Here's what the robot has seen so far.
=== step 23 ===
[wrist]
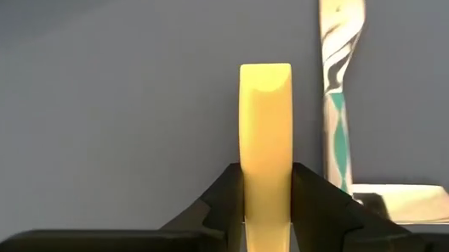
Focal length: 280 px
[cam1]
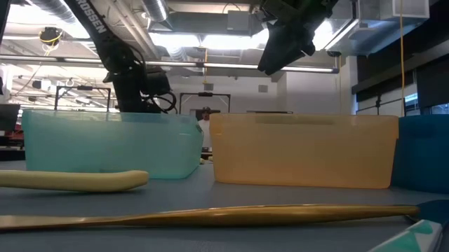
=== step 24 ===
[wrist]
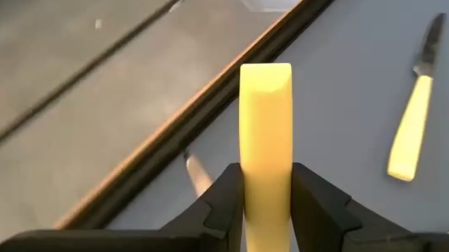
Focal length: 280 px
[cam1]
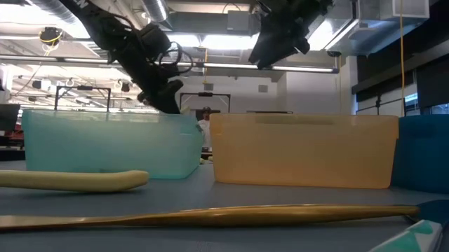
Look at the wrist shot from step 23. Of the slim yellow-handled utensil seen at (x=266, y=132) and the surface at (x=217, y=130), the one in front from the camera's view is the slim yellow-handled utensil seen at (x=266, y=132).
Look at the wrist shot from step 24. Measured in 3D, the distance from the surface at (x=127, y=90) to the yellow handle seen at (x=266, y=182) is 145.9 centimetres.
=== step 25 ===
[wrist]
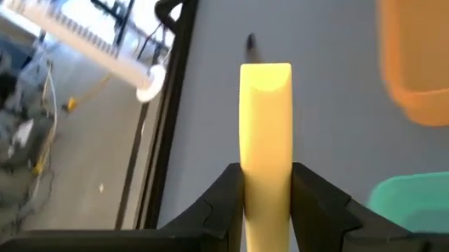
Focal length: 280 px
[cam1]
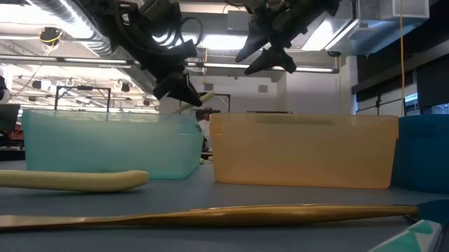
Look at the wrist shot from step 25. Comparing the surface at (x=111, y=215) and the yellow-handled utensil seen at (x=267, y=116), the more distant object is the surface at (x=111, y=215).
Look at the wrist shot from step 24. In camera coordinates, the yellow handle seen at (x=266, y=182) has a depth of 9.9 centimetres.
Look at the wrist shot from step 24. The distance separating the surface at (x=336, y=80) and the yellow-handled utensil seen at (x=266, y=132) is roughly 20.5 centimetres.
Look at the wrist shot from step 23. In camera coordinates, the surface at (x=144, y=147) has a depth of 12.0 centimetres.
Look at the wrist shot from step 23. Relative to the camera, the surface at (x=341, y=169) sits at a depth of 10.9 centimetres.
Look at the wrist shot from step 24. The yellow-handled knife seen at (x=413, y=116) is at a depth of 22.9 centimetres.
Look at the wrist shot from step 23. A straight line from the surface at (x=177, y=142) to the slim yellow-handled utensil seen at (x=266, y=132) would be 4.2 centimetres long.
